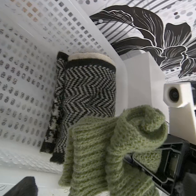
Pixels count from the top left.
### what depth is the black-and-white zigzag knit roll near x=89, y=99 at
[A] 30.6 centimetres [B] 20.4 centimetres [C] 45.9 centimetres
A

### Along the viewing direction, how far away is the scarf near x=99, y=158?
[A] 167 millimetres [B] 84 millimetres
A

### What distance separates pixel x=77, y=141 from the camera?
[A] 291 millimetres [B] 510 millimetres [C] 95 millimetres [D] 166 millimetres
D

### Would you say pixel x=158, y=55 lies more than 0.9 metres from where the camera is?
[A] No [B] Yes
A

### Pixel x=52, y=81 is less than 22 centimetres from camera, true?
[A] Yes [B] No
B

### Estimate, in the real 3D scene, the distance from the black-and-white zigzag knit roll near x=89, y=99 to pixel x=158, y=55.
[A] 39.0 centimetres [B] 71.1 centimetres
A

